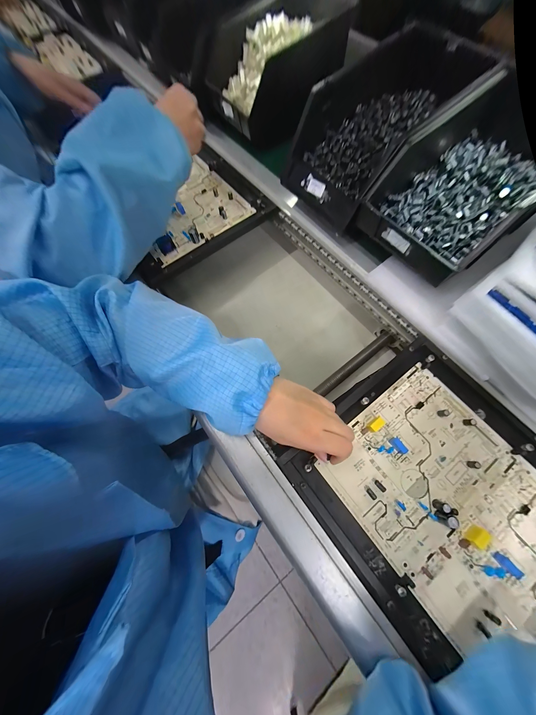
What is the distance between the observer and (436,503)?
0.253m

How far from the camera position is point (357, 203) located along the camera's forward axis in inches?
11.51

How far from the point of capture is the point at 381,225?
28.2 centimetres

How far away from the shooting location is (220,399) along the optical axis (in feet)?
0.686

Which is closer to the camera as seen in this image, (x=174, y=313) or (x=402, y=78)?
(x=174, y=313)

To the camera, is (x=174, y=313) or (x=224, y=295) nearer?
(x=174, y=313)

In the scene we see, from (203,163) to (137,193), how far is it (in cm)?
21.9

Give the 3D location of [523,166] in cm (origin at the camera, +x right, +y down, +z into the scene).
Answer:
(31.9, -23.8, 28.1)

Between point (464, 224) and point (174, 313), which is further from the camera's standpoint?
point (464, 224)

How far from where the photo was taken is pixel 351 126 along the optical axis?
1.096 ft

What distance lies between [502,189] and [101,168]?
0.475m

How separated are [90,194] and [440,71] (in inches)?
18.76

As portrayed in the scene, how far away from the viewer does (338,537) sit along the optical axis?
24.5 centimetres

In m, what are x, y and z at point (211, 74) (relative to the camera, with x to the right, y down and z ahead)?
(-0.093, -0.462, 0.369)

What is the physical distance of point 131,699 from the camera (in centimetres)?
13.9

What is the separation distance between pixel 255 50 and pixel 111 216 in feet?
1.256

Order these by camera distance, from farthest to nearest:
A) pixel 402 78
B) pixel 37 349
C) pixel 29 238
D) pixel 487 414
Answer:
1. pixel 402 78
2. pixel 487 414
3. pixel 29 238
4. pixel 37 349

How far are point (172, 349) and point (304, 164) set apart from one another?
1.105 ft

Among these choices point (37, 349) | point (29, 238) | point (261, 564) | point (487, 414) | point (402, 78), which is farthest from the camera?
point (261, 564)

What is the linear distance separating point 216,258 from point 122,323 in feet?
0.906

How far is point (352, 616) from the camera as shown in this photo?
8.62 inches

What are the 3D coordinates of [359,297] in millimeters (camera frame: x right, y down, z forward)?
(154, -100, 379)

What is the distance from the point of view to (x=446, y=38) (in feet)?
0.918
